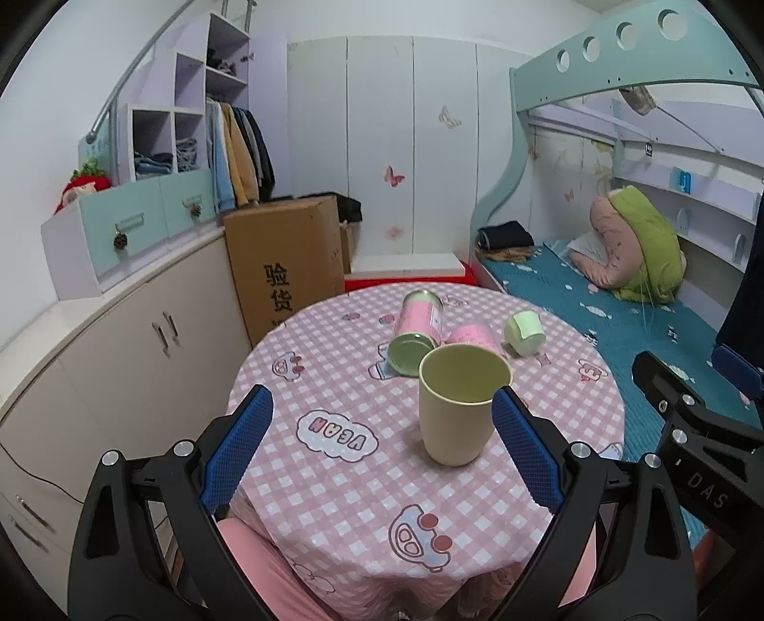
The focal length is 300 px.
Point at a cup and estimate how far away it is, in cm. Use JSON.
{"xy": [460, 378], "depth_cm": 27.2}
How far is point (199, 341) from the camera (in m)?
0.93
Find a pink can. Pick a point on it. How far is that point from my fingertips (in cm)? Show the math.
Where the fingertips would meet: pixel (381, 385), depth: about 13.1 cm
Pink can: pixel (418, 326), depth: about 37.2 cm
Forward = object depth - fingertip depth = 37.2 - 13.1 = 24.1 cm
Right of the fingertips: about 4.6 cm
Down from the fingertips: about -1.2 cm
Straight-line distance = sqrt(forward^2 + right^2 + down^2) = sqrt(24.1^2 + 4.6^2 + (-1.2)^2) = 24.6 cm
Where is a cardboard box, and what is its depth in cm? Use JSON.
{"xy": [285, 249], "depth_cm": 111.1}
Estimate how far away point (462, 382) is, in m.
0.27
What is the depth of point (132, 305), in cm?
59.9
